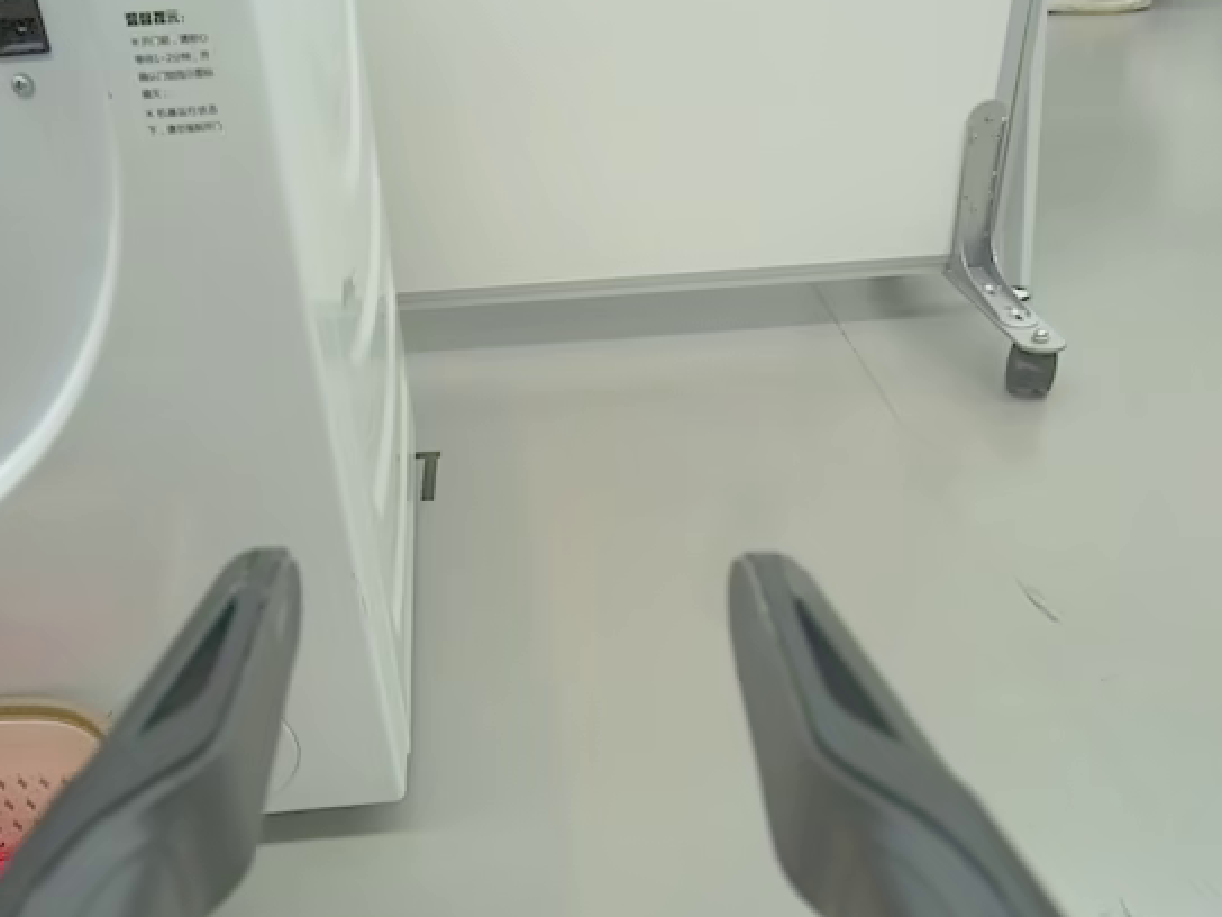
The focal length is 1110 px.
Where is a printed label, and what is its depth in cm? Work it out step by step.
Pixel: (176, 82)
Opposite edges: (167, 9), (182, 136)
Size in the image = √((182 − 167)² + (136 − 9)²) = 128 px
True size ≈ 3.9 cm
Distance from the camera = focal length × true size / size in the image = 1110 × 3.9 / 128 = 33.8 cm
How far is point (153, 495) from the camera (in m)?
0.450
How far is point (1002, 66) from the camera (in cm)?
89.9
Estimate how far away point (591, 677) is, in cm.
66.4
